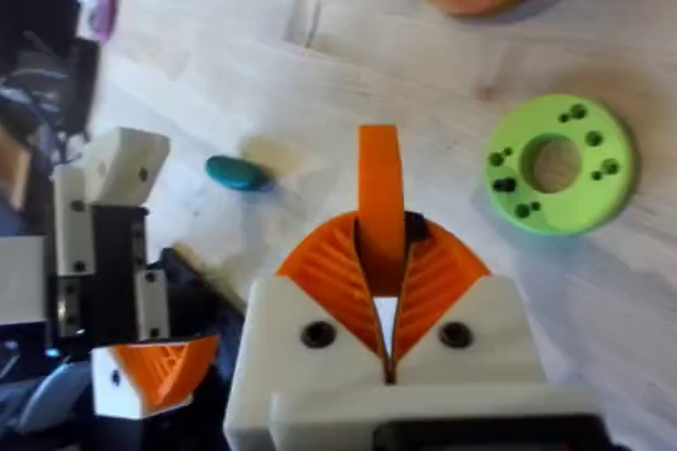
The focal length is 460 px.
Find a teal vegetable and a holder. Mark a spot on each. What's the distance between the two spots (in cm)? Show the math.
Teal vegetable: pixel (237, 173), depth ≈ 46.3 cm
Holder: pixel (508, 135), depth ≈ 31.1 cm
Difference across the image ≈ 23.1 cm
Depth difference = 46.3 - 31.1 = 15.2 cm
Total distance = √(difference across the image² + depth difference²) = √(23.1² + 15.2²) = 27.7 cm
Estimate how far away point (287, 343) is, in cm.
13.8
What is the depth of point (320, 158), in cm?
44.3
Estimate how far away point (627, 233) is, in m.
0.285
